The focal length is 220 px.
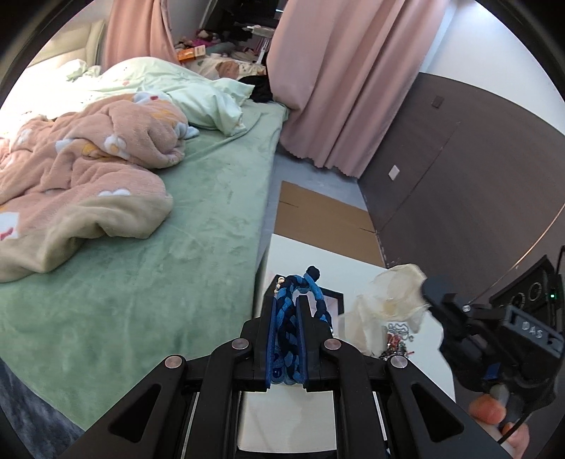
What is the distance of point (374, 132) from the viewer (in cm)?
138.3

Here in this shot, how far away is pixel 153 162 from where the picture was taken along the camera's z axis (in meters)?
0.351

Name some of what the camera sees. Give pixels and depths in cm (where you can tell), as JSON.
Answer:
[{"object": "pink blanket", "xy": [88, 169]}, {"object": "blue braided bracelet", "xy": [287, 332]}, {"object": "green bed", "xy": [159, 268], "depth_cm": 28.6}, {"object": "dark wall", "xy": [459, 176], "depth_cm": 74.7}, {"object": "black box", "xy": [334, 294], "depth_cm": 29.9}]

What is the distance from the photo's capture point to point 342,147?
1525mm

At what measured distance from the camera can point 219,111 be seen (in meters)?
0.562

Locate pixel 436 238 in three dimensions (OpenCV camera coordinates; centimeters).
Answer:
(72.7, -3.2, 84.8)

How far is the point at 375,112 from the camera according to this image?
1.275m

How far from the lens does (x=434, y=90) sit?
889mm

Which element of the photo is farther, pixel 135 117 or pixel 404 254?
pixel 404 254

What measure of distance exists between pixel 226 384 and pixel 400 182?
1.465 metres

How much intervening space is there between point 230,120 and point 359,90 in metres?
1.134

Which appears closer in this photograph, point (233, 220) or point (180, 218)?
point (180, 218)

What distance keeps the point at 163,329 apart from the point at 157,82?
50.92 inches

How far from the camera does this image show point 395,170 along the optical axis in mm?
1285

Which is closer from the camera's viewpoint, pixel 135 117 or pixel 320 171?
pixel 135 117

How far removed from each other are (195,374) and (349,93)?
1633 mm

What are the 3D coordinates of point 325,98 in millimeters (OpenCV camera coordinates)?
(285, -1024, 1244)

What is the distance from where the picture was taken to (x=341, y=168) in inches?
66.71
